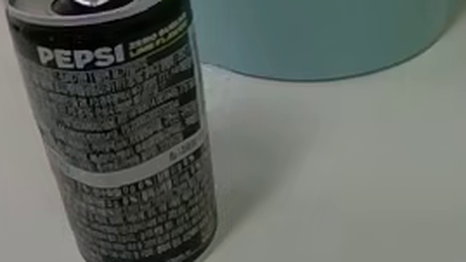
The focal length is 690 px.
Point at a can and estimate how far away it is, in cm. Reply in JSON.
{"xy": [108, 59], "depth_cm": 17.9}
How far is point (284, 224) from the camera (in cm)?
24.8
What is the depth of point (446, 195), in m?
0.251
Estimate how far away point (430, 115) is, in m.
0.288
